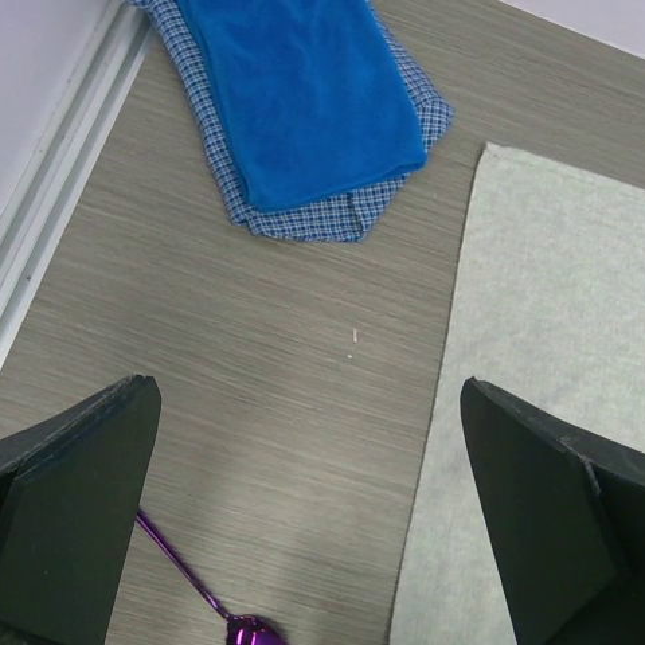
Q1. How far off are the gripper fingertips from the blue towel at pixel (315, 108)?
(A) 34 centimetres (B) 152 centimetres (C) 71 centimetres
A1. (A) 34 centimetres

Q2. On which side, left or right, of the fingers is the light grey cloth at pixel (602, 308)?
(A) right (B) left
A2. (A) right

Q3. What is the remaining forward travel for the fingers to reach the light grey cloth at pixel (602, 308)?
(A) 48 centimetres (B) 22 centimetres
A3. (B) 22 centimetres

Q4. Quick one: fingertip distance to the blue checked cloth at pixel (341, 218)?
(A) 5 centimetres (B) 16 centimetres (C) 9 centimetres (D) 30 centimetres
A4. (D) 30 centimetres

